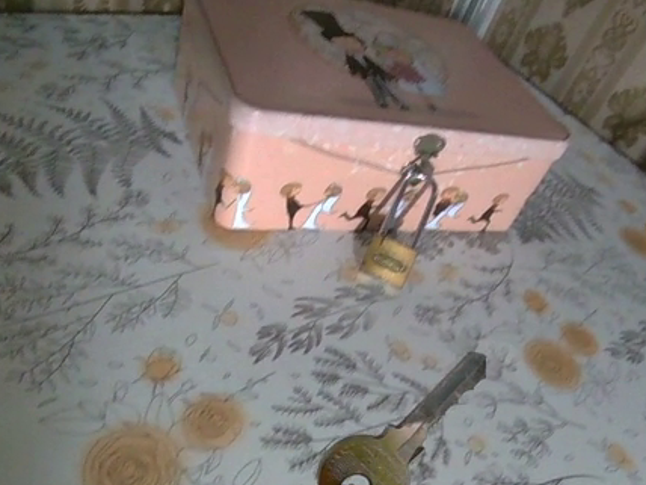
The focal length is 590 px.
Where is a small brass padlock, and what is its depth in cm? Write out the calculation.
Position in the image: (388, 259)
Edge pixels: (379, 280), (431, 135)
Span in pixels = √((431 − 379)² + (280 − 135)²) = 154 px
Physical span ≈ 9.4 cm
Depth = focal length × physical span ÷ span in pixels = 590 × 9.4 ÷ 154 = 36.0 cm
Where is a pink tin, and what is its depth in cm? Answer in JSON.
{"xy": [311, 89], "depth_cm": 33.9}
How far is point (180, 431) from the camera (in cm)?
26.7
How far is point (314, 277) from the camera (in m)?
0.363
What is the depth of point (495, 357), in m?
0.364
